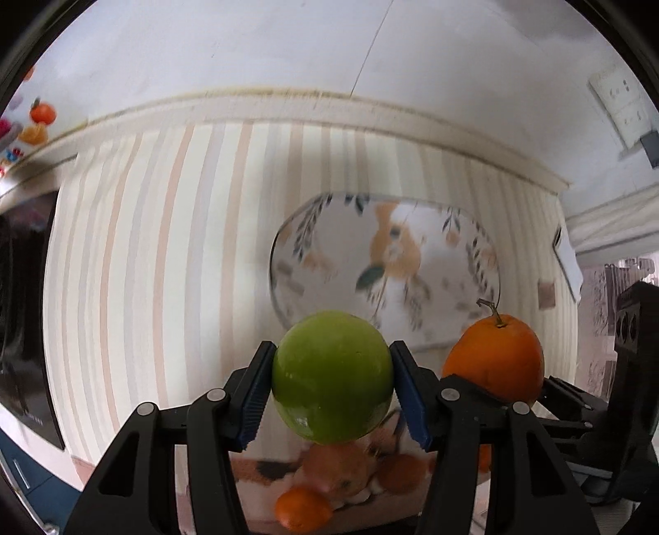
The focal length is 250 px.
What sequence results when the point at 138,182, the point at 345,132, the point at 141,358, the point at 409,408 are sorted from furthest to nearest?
the point at 345,132
the point at 138,182
the point at 141,358
the point at 409,408

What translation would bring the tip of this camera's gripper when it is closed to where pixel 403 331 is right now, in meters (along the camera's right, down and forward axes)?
(0.076, 0.019, 0.123)

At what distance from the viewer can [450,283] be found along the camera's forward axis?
0.279 meters

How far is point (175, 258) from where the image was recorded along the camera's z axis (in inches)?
8.91

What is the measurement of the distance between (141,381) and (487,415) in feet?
0.972

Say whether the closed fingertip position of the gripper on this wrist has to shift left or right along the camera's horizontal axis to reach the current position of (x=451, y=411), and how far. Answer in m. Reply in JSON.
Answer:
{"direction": "right", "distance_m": 0.038}

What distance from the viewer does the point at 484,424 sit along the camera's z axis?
0.060 metres

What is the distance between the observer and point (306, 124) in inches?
10.93

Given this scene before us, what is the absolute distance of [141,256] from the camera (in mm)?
217

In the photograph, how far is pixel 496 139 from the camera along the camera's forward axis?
0.958 ft

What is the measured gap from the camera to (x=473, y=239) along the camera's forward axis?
283 mm

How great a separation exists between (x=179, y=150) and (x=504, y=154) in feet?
1.597

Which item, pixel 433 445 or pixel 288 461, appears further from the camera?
pixel 288 461

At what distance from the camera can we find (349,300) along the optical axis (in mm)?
250

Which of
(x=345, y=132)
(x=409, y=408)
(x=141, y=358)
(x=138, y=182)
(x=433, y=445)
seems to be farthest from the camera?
(x=345, y=132)

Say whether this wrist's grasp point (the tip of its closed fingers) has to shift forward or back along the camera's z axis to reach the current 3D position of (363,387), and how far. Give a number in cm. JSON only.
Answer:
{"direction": "back", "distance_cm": 3.8}

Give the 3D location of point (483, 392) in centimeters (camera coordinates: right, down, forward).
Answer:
(8.1, 6.0, 10.6)

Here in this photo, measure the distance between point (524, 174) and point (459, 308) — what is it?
33.6 cm

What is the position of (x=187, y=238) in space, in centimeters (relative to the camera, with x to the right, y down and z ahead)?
(-15.1, -4.3, 23.2)

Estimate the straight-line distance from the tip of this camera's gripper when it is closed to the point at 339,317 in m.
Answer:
0.026

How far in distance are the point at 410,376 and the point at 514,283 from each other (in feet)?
1.117

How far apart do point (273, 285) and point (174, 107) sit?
25.5cm

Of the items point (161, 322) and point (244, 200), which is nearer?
point (161, 322)

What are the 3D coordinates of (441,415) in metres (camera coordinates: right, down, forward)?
(0.036, 0.044, 0.068)

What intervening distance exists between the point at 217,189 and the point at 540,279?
51.6cm

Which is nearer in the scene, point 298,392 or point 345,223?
point 298,392

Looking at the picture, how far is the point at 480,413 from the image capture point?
0.204 ft
